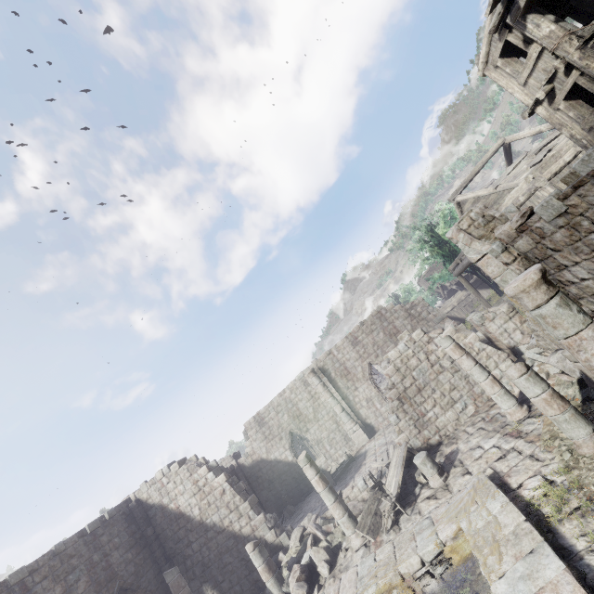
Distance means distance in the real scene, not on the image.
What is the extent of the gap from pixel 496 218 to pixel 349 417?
57.9ft

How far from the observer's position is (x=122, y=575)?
12.8 metres

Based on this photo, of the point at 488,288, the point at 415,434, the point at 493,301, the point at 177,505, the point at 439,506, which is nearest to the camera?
the point at 439,506

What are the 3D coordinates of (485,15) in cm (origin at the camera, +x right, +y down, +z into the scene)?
(603, -899, 948)

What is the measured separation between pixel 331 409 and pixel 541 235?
19083 mm

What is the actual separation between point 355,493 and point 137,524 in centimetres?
1098

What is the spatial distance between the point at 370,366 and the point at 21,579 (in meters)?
20.4

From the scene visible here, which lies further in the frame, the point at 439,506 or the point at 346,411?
the point at 346,411

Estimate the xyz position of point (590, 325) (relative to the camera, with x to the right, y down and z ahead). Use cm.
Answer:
(390, 38, 394)

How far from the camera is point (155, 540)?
1457 cm

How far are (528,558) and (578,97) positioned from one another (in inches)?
582

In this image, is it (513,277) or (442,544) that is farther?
(513,277)

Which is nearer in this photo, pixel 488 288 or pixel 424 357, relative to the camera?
pixel 424 357

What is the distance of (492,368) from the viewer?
12.7 metres

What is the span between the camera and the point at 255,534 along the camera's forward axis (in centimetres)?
1371

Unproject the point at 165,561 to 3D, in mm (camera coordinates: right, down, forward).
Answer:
(-6301, 12669, 14250)

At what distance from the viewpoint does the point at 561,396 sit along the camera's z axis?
22.0 ft

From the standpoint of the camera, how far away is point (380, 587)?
7355mm

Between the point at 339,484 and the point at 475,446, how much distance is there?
10583 mm

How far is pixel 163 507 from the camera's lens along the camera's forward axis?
15023 millimetres

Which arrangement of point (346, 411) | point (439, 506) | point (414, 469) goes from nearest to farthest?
point (439, 506) → point (414, 469) → point (346, 411)

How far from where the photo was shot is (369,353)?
23172mm

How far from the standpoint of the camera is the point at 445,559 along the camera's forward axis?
7.04 metres
